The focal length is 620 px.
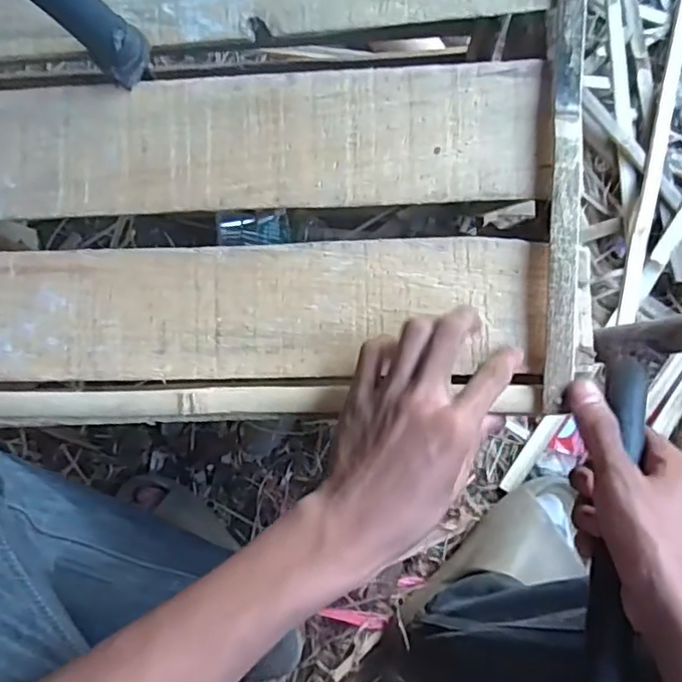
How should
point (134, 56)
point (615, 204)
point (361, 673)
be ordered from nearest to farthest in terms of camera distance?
point (134, 56), point (361, 673), point (615, 204)

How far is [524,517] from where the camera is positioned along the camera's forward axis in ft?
2.229

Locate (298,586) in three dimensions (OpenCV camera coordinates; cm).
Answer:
(-2.2, 12.7, 32.6)

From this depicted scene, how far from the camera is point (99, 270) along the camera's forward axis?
425 millimetres

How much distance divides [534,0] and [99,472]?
660mm

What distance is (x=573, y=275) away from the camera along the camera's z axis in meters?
0.395

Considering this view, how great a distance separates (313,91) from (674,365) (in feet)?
1.723

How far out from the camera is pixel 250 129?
0.418m

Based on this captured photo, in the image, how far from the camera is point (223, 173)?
42.1cm

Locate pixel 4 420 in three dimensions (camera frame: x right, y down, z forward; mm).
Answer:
(-237, 55, 430)

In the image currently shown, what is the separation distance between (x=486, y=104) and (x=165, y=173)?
224 mm

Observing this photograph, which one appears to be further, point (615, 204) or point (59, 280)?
point (615, 204)

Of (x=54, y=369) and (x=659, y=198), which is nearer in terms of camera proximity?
(x=54, y=369)

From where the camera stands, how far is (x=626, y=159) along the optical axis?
75.5 cm

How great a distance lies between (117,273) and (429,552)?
0.484m

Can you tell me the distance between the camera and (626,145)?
74.7 centimetres

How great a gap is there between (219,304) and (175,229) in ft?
1.480

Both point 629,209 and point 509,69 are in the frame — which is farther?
point 629,209

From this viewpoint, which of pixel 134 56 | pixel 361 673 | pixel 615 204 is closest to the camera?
pixel 134 56

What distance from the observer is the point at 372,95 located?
0.412 m

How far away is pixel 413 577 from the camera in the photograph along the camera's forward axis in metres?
0.709

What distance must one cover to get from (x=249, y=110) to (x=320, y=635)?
56.1 cm

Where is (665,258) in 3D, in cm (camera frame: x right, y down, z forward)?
(38.2, -9.8, 73.1)
